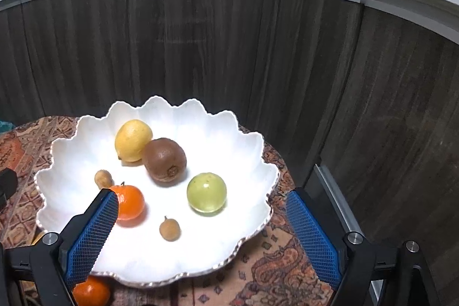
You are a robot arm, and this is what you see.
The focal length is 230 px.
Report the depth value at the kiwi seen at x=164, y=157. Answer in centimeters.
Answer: 27.9
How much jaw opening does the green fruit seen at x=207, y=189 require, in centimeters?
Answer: 4.5
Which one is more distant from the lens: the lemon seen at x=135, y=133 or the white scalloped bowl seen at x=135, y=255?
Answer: lemon
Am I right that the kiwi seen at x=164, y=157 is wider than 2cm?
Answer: Yes
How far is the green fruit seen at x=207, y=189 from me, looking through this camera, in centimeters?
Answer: 24.9
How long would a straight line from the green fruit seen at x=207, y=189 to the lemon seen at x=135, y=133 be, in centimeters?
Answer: 12.8
